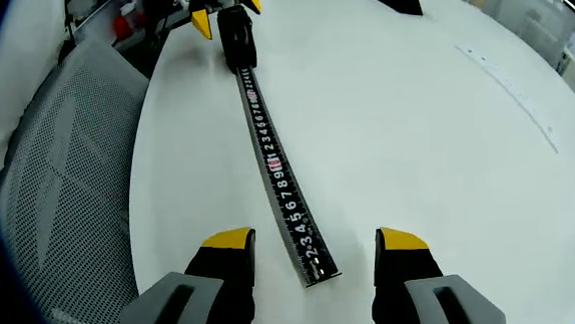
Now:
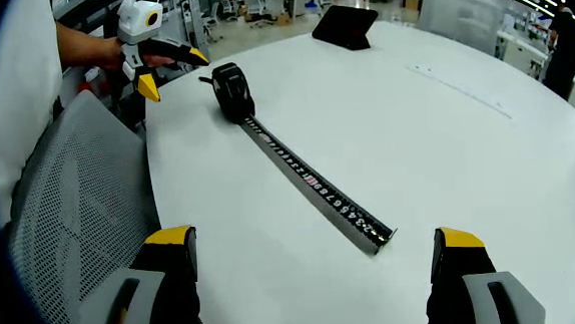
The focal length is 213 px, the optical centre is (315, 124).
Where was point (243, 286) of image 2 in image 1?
[171, 256]
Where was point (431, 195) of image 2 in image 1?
[421, 234]
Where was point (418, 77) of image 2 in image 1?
[467, 65]
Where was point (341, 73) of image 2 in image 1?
[375, 36]
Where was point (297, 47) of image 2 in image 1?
out of view
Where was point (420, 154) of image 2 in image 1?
[433, 170]
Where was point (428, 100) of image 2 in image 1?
[471, 97]
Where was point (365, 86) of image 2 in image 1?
[398, 58]
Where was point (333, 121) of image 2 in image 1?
[339, 93]
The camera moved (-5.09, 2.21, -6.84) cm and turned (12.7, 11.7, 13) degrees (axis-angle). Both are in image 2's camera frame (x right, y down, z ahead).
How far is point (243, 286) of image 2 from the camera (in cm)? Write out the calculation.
Match in image 1: (171, 256)
Lens distortion: too large to triangulate
Depth ≈ 13.9 cm
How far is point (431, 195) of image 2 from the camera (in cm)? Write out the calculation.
Match in image 1: (421, 234)
Lens distortion: too large to triangulate
Depth ≈ 20.6 cm
